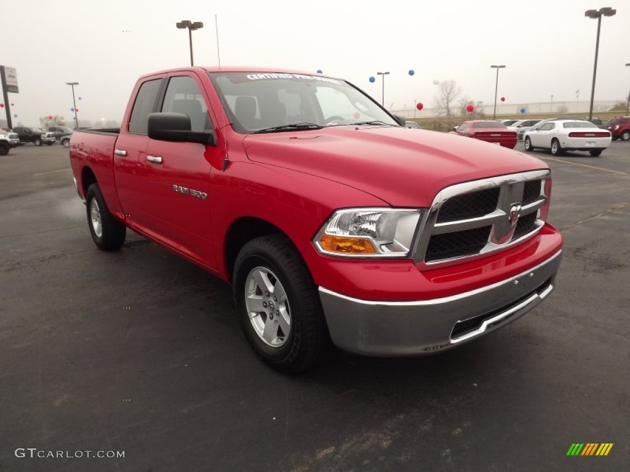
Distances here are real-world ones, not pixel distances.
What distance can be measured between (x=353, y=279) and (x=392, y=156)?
2.55 feet

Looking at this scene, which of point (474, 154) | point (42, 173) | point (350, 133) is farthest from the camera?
point (42, 173)

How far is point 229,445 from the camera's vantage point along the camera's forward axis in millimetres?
2301

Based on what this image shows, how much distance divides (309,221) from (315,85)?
2.03 metres

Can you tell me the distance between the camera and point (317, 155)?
266 centimetres

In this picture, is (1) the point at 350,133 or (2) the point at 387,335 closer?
(2) the point at 387,335

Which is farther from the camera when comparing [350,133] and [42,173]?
[42,173]

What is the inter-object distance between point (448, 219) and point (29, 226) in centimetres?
696

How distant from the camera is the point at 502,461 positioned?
86.1 inches

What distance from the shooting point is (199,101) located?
3.61m

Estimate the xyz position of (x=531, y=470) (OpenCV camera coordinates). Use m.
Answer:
(0.96, 1.04, 2.13)

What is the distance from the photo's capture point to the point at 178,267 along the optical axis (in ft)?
16.6

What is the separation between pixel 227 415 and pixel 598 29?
39186mm

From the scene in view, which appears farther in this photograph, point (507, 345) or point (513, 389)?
point (507, 345)

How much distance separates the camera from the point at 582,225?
22.5 ft

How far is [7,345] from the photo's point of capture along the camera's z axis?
3311 mm

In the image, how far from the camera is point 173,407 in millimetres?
2602

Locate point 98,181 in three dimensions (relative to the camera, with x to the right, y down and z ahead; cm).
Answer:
(-237, -60, 528)

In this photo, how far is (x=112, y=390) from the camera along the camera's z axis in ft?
9.04

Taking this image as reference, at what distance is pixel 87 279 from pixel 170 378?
2.31 m

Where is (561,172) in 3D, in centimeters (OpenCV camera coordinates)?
(701, -181, 1372)

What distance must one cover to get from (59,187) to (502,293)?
1225cm

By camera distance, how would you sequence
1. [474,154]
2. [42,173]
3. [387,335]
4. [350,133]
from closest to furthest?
[387,335] < [474,154] < [350,133] < [42,173]
